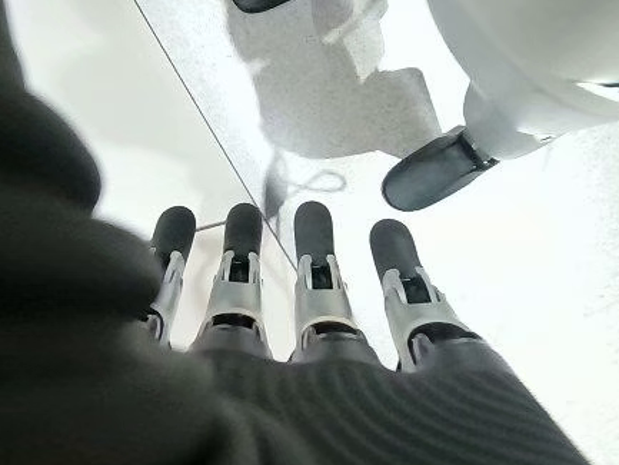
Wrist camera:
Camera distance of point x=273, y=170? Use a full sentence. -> The range from the camera to point x=273, y=170 is 568 mm.
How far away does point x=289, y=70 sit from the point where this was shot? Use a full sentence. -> From the look of it, point x=289, y=70 is 552 mm from the camera.
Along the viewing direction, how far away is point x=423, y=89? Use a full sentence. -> The range from the camera to point x=423, y=89 is 543 mm.
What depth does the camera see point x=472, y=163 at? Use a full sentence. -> From the look of it, point x=472, y=163 is 500 mm from the camera.
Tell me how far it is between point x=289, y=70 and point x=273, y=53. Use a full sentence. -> In the real scene, point x=289, y=70 and point x=273, y=53 are separated by 31 mm, point to point.
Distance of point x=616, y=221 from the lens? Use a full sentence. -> In camera coordinates, point x=616, y=221 has a depth of 549 mm.
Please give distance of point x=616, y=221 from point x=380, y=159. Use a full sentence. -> The Euclidean distance from point x=616, y=221 to point x=380, y=159 measures 271 mm.
